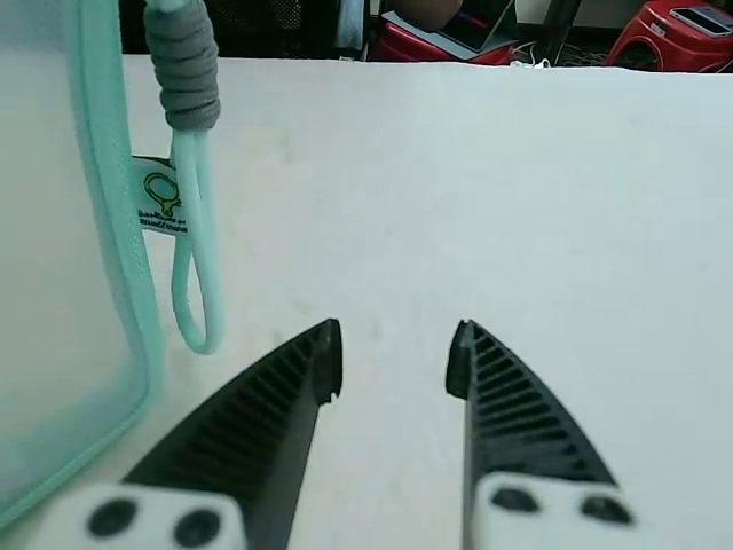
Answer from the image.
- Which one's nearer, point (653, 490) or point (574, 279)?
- Closer: point (653, 490)
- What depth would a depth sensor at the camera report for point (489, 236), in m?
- It's roughly 0.338 m from the lens.
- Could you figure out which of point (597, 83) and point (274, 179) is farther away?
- Point (597, 83) sits farther back.
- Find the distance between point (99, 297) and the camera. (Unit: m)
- That's 0.252 m.
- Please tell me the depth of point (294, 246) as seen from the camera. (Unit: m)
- Close to 0.306 m.
